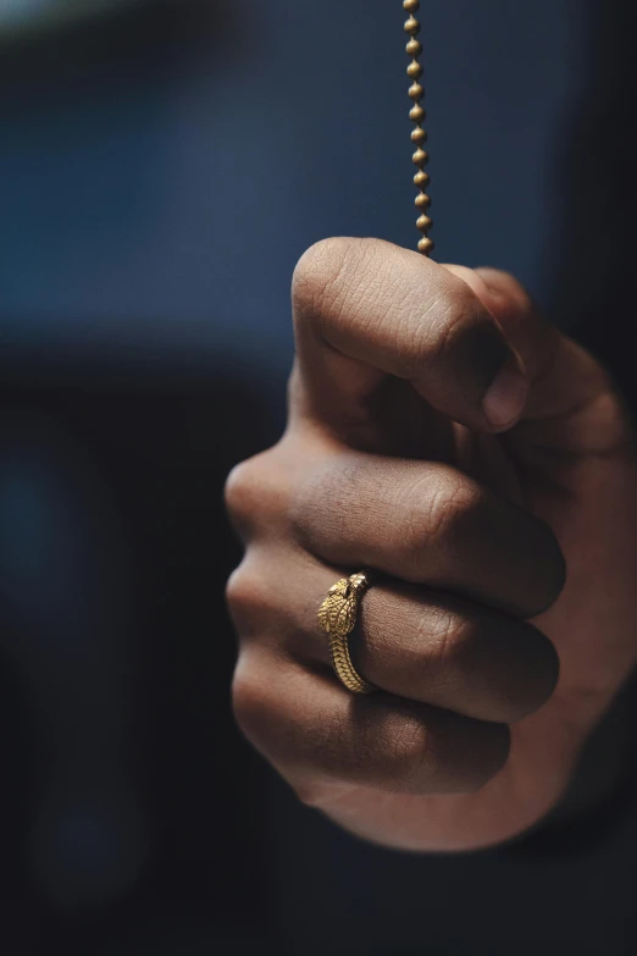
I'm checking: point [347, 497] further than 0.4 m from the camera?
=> No
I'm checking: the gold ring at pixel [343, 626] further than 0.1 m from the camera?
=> Yes
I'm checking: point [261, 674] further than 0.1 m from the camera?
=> Yes
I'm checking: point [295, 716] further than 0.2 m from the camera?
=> Yes
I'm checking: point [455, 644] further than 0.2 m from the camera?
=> Yes
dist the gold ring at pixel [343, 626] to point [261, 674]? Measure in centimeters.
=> 3.7 cm
